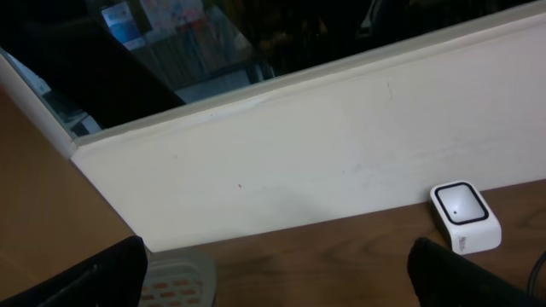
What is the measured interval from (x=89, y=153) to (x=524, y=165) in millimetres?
976

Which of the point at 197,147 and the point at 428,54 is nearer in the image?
the point at 428,54

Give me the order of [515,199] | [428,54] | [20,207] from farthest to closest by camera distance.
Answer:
[515,199] > [20,207] > [428,54]

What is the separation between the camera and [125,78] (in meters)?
0.588

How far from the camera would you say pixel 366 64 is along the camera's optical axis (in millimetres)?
503

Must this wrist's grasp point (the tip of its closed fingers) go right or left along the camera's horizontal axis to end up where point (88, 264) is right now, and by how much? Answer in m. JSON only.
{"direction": "left", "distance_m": 0.047}

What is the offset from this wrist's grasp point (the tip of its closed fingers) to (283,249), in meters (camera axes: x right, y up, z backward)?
(0.023, -0.200, -0.584)

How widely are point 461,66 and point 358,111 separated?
0.634ft

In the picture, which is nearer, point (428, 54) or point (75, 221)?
point (428, 54)

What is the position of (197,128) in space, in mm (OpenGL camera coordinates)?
(-164, 54, -588)

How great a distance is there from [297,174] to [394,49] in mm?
319

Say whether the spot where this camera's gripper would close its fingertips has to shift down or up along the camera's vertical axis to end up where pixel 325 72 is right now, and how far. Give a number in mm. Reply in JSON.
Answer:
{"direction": "up", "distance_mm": 189}

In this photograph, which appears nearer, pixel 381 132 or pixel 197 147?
pixel 381 132

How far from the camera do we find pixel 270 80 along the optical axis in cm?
57.1

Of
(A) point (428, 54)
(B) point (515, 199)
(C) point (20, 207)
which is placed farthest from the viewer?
(B) point (515, 199)

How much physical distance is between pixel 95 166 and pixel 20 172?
138 mm

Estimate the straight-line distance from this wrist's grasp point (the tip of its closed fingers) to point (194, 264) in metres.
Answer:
0.312

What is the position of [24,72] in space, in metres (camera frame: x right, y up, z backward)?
(-0.539, 0.176, -0.590)

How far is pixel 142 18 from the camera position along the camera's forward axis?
0.524m

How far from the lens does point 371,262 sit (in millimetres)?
582

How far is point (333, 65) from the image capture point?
0.534 m

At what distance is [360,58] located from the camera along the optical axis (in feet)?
1.718

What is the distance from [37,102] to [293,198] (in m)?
0.614

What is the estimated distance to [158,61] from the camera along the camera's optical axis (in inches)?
22.33

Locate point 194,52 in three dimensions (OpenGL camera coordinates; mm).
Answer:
(-162, 204, -553)

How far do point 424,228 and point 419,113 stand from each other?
257 mm

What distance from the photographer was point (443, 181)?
0.626 m
